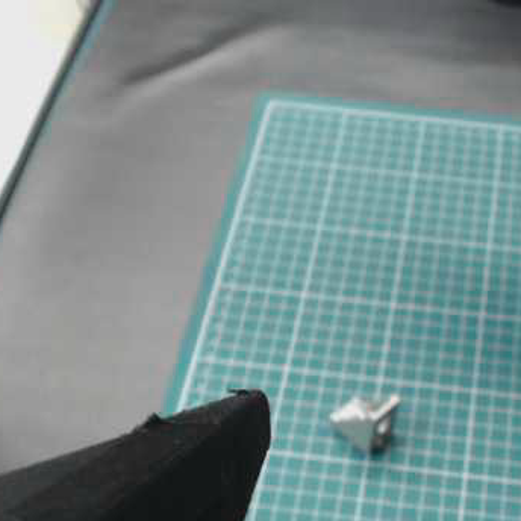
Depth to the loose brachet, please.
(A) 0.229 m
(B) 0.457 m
B

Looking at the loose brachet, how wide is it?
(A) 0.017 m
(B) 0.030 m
B

